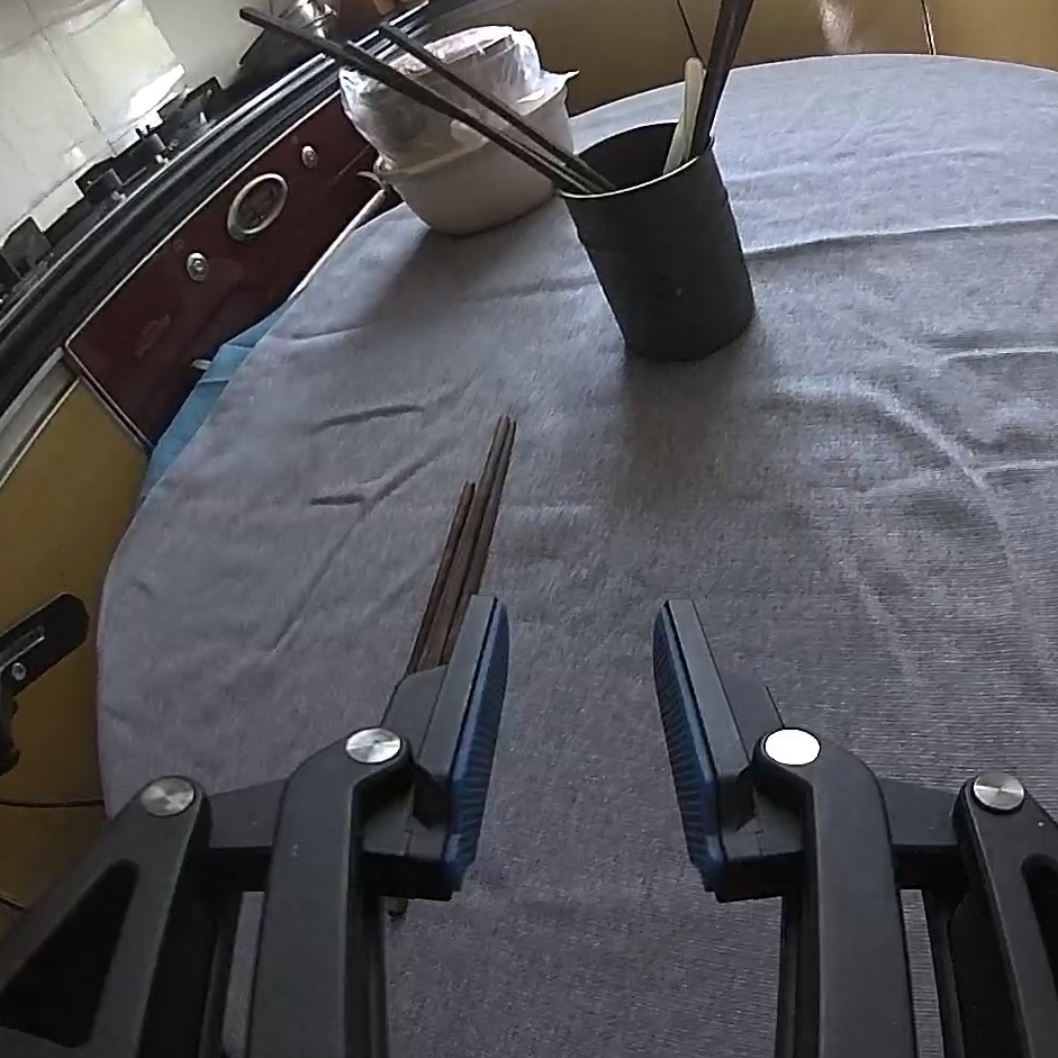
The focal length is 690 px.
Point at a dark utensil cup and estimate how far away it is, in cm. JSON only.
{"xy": [663, 247], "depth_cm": 30.9}
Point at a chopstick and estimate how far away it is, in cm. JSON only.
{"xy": [576, 166], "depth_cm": 33.2}
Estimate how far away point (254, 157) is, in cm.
69.1
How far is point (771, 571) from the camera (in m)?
0.25
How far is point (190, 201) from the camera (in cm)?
60.3
